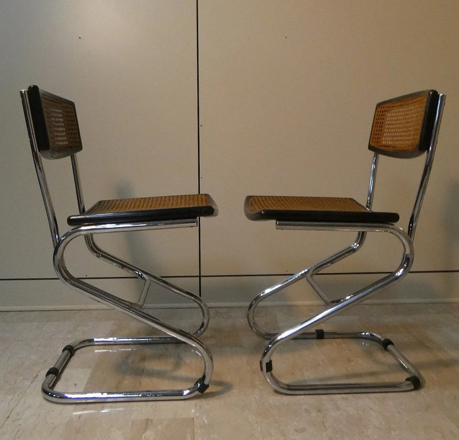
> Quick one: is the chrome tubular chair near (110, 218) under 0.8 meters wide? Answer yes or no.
Yes
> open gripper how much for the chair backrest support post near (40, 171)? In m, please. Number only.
0.02
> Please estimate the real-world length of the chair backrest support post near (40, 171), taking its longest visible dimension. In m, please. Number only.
0.39
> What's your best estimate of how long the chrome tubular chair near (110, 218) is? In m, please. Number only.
0.87
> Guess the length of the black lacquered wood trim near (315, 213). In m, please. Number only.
0.39
